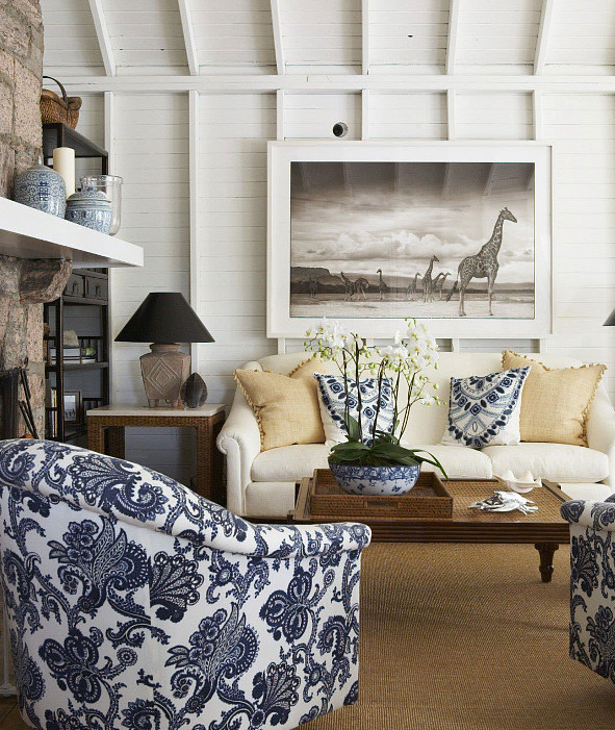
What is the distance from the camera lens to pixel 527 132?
5184 millimetres

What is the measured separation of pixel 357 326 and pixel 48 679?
11.6 feet

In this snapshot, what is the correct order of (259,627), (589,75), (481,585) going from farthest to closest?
(589,75), (481,585), (259,627)

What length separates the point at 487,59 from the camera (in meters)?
5.13

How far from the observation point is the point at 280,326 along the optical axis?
5147 millimetres

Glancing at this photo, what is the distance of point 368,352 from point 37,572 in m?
1.55

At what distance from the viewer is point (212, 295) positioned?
17.2 ft

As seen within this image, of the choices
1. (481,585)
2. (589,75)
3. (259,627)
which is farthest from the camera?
(589,75)

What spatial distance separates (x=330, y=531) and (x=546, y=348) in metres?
3.49

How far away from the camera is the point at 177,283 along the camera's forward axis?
5276 millimetres

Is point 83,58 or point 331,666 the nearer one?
point 331,666

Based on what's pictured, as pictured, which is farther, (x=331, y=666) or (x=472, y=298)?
(x=472, y=298)

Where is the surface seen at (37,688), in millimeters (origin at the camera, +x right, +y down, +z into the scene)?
(-626, 752, 1884)

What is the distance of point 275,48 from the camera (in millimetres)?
5055

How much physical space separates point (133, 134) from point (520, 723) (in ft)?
13.9

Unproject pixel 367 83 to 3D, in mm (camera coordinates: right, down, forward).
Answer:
(379, -1762, 5118)

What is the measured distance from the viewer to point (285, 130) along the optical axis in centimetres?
519

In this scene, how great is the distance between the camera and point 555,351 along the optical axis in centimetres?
519

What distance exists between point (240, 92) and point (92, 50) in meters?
0.97

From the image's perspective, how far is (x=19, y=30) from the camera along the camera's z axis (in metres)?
3.21

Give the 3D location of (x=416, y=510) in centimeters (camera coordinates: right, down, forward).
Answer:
(40, 53, 294)

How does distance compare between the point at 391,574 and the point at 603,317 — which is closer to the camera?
the point at 391,574

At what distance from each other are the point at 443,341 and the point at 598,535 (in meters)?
2.96
